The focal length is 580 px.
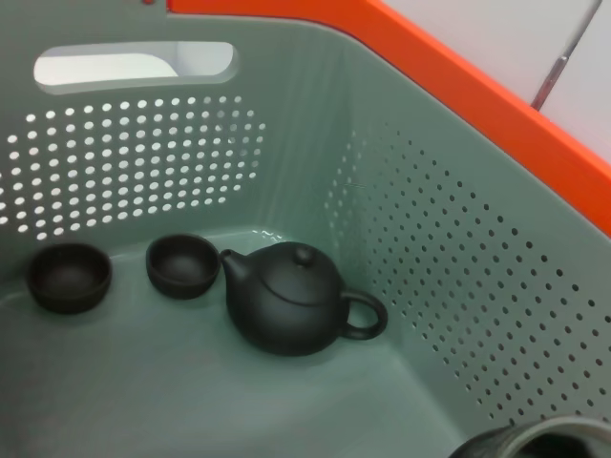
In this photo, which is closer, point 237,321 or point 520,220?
point 520,220

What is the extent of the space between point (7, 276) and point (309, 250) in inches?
7.27

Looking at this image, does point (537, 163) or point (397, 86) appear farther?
point (397, 86)

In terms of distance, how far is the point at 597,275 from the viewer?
27.8 cm

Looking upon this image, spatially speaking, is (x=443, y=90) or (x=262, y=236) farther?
(x=262, y=236)

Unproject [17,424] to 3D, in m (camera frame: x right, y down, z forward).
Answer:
(-0.152, 0.099, 0.302)

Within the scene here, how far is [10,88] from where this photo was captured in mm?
277

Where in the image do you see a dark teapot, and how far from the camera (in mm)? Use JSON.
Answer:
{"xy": [287, 301], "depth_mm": 359}

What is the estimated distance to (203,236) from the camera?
426 millimetres

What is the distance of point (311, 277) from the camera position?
1.223 ft

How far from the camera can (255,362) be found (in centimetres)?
36.7

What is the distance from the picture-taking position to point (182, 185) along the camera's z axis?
1.271ft

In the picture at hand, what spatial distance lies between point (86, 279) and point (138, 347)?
54 mm

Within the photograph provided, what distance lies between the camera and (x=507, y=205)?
304 mm

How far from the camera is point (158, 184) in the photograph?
375 mm

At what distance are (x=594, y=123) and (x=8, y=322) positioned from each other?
34.2cm

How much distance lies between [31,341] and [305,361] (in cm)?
16.4

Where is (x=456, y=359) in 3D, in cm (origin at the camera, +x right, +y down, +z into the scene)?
(9.0, 7.8, 35.9)
